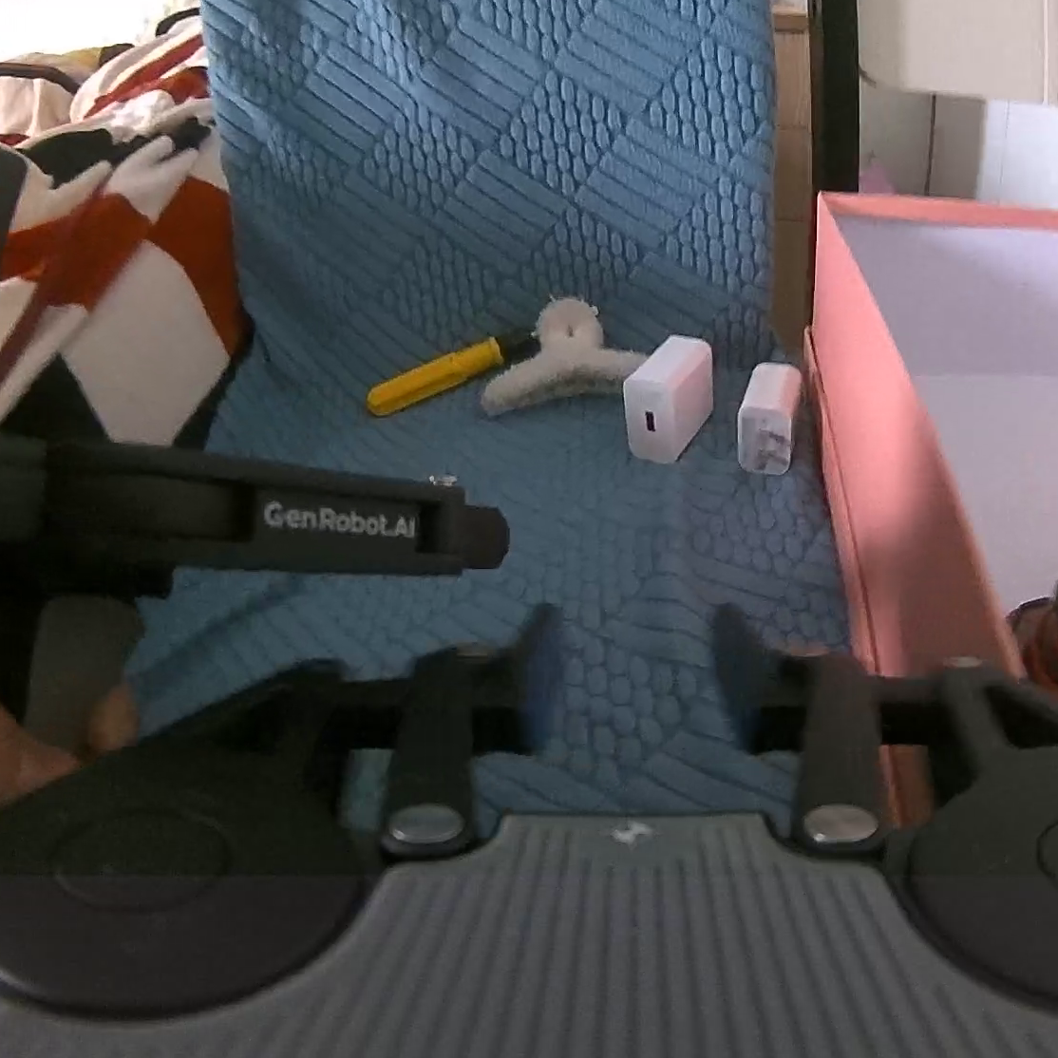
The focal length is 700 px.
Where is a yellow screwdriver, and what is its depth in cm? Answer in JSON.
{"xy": [438, 375], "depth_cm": 44.1}
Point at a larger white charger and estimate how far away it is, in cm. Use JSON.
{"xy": [669, 410], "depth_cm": 36.7}
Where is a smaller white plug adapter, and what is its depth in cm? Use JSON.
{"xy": [768, 418], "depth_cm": 35.3}
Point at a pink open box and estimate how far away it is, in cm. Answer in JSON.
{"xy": [890, 512], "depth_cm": 22.3}
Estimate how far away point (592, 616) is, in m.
0.30
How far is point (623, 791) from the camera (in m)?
0.23
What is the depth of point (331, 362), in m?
0.44
